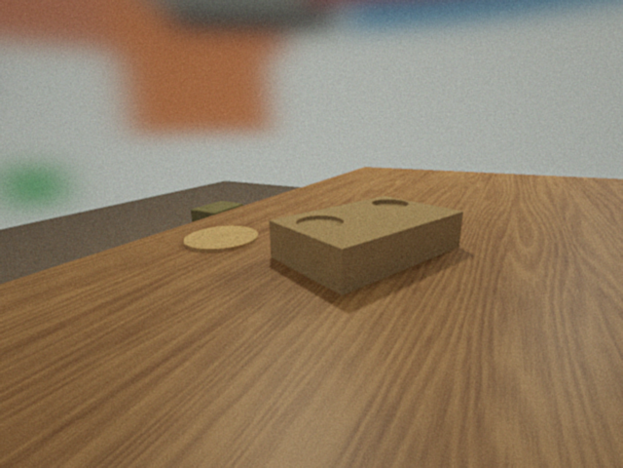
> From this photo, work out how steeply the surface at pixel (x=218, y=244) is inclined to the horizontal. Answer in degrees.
1
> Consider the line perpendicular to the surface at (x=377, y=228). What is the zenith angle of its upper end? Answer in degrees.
0
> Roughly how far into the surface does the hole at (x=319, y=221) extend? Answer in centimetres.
0.4
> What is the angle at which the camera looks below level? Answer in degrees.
18
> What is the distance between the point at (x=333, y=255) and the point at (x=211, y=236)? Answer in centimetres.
20.5
